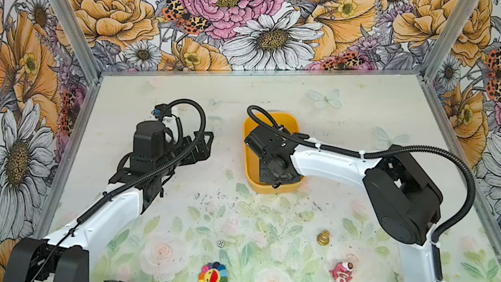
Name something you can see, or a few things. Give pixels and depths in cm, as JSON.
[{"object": "rainbow flower toy", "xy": [213, 277], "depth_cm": 80.0}, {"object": "small gold bell", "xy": [323, 239], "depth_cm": 85.0}, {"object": "pink strawberry toy", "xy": [342, 273], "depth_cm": 77.6}]
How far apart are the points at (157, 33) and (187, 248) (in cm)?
67.2
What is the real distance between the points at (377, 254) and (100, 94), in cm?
97.0
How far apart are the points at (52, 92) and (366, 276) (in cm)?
97.5
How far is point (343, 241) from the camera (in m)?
0.871
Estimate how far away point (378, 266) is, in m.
0.831
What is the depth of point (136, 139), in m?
0.668
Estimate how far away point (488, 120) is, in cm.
98.2
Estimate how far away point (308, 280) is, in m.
0.813
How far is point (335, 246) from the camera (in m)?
0.864
